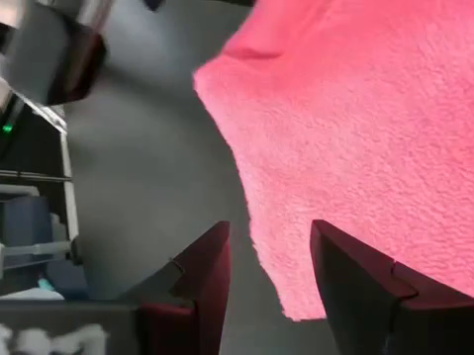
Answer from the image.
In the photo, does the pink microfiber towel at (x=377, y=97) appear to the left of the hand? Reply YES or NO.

NO

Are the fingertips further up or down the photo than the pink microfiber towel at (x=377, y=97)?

down

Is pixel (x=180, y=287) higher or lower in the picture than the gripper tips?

lower

